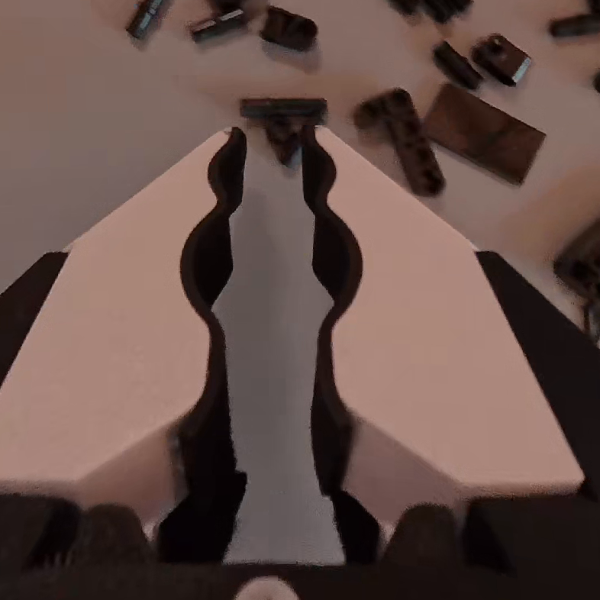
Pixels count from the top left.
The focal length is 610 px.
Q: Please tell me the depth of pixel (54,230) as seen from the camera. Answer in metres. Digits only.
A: 0.168
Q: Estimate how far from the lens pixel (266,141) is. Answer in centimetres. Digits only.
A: 16.7
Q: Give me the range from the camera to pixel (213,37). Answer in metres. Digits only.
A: 0.160
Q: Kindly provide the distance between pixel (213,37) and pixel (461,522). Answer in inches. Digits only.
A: 5.4
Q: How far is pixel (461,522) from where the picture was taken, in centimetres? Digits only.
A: 6.9
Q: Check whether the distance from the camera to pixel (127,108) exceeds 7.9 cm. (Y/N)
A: Y
